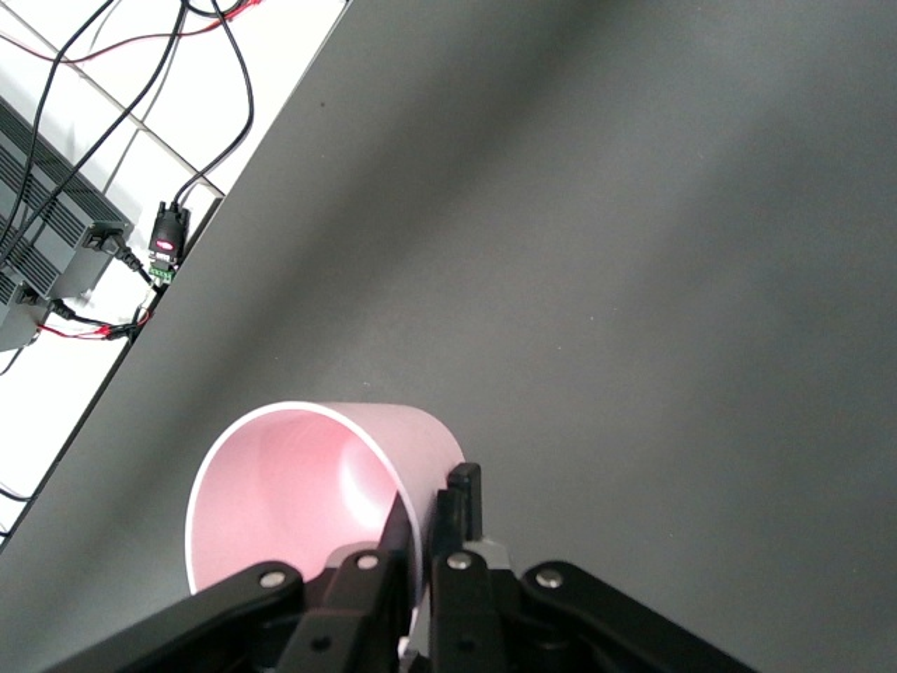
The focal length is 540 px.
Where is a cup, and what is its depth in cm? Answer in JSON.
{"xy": [302, 497], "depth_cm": 21.2}
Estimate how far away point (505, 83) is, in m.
0.50
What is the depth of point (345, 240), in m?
0.56
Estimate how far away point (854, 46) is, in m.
0.44
